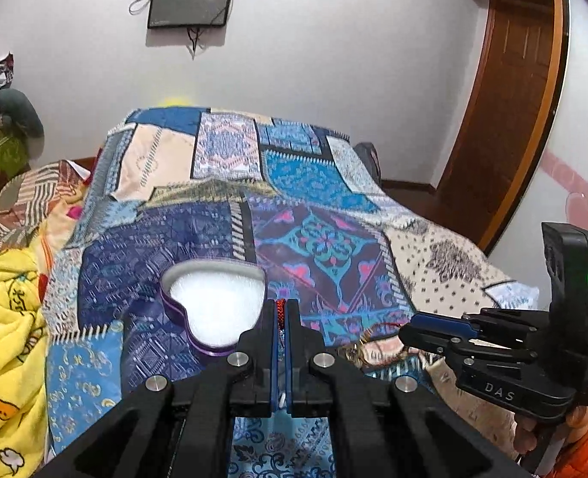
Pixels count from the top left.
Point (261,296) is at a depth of two hundred twenty-eight millimetres.
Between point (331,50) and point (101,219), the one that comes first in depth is point (101,219).
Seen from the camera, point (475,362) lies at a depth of one hundred nineteen millimetres.
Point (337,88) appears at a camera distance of one thousand three hundred ninety-eight millimetres.
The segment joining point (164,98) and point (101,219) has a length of one thousand one hundred seventy-three millimetres.
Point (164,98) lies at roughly one thousand one hundred forty millimetres from the camera.
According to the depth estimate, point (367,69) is one thousand three hundred forty-eight millimetres from the camera.
